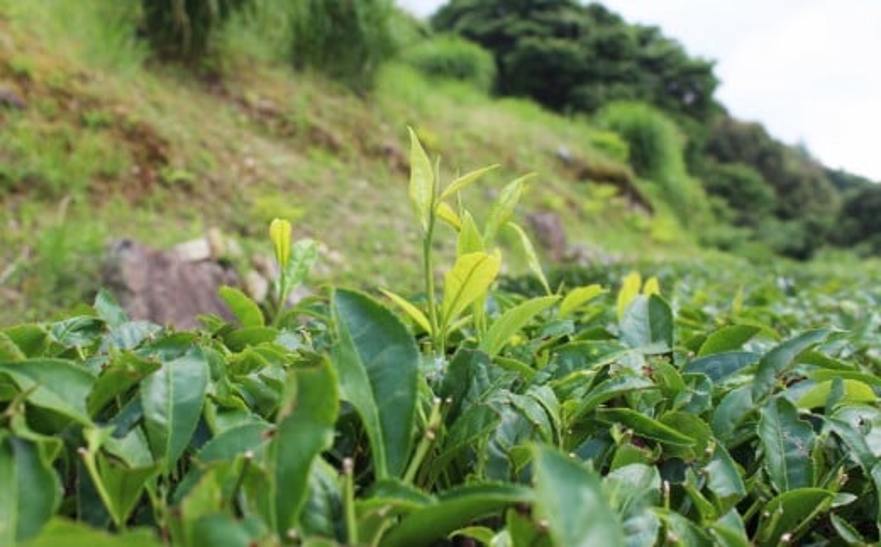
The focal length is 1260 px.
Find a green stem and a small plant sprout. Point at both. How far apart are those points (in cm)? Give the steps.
Green stem: pixel (431, 287), depth ~ 54.8 cm
Small plant sprout: pixel (290, 261), depth ~ 59.9 cm
Gap in the image plane ~ 6.8 cm
Depth gap = 59.9 - 54.8 = 5.1 cm
Straight-line distance = sqrt(gap in the image plane**2 + depth gap**2) = sqrt(6.8**2 + 5.1**2) = 8.5 cm
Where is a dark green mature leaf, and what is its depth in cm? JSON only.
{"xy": [378, 376], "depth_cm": 50.3}
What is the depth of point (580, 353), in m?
0.575
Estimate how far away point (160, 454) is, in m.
0.501
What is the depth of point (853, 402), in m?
0.564
